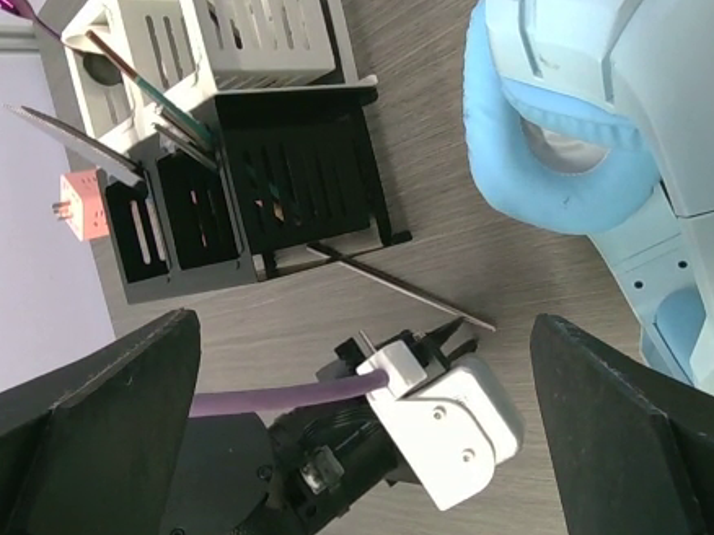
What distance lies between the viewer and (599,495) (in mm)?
105

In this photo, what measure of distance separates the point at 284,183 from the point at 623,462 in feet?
1.03

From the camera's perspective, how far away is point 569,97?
18.1cm

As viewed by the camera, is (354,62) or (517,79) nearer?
(517,79)

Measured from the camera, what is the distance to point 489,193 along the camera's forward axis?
0.971 ft

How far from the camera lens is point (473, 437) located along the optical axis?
9.91 inches

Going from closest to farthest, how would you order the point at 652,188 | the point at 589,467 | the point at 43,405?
the point at 43,405 < the point at 589,467 < the point at 652,188

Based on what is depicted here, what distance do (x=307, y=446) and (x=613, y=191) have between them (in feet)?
0.61

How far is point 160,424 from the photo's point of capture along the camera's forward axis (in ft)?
0.41

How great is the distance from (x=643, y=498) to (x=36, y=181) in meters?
0.93

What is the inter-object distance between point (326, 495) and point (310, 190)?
0.601 feet

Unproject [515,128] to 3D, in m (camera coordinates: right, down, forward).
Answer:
(0.072, -0.063, 0.284)

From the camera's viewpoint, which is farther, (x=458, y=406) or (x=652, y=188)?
(x=652, y=188)

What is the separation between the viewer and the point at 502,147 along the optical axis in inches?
11.20

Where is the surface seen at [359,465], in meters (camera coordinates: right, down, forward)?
(0.001, 0.096, 0.315)

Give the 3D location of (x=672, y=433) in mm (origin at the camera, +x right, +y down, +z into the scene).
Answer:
(40, 21, 79)

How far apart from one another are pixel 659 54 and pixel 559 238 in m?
0.22

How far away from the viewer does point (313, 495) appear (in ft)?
1.00

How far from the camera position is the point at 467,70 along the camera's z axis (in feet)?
0.93

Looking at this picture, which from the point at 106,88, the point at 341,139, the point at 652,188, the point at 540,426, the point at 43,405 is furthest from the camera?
the point at 106,88

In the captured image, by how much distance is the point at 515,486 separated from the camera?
0.43 m

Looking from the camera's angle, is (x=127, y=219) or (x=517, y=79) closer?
(x=517, y=79)
